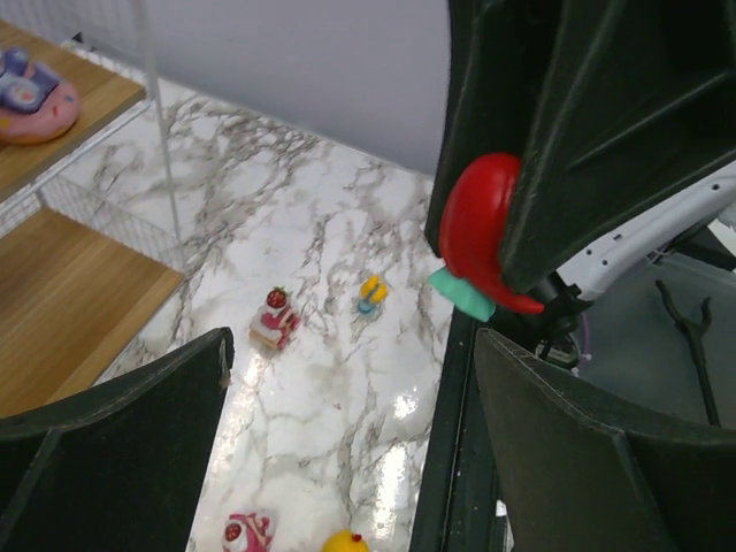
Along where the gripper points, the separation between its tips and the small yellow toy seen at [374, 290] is 25.5 cm.
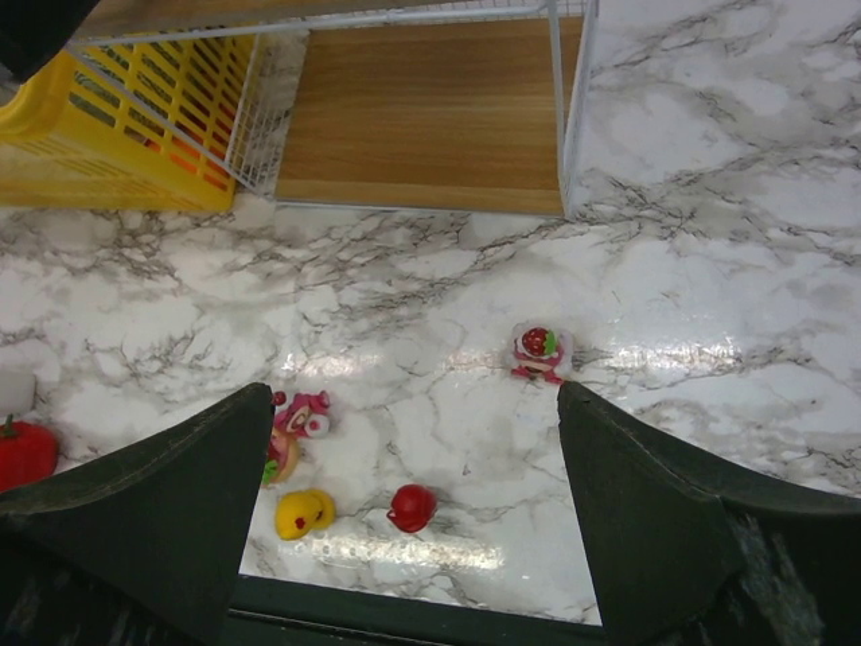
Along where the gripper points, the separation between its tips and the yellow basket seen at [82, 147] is 26.4 cm.
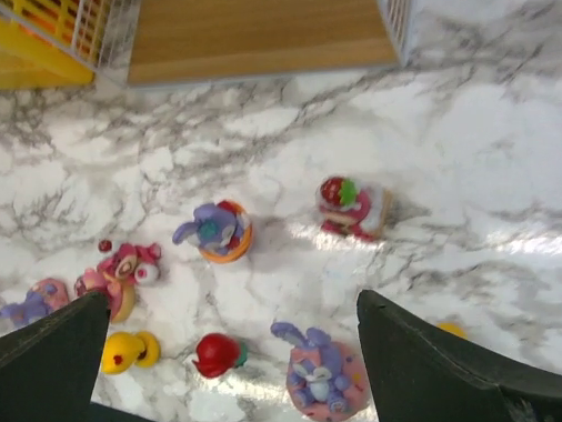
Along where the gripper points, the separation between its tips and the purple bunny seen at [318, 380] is 4.3 cm.
